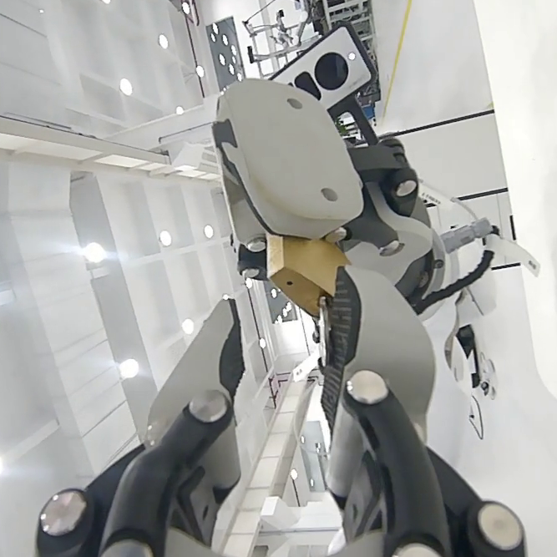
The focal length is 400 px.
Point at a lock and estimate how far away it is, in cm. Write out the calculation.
Position in the image: (306, 270)
Edge pixels: (283, 293), (319, 240)
Size in pixels = √((319 − 283)² + (293 − 240)²) = 64 px
Actual size ≈ 2.9 cm
Depth = focal length × actual size ÷ size in pixels = 400 × 2.9 ÷ 64 = 18.1 cm
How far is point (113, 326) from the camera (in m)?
5.099
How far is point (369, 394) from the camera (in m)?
0.094
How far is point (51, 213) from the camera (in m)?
4.245
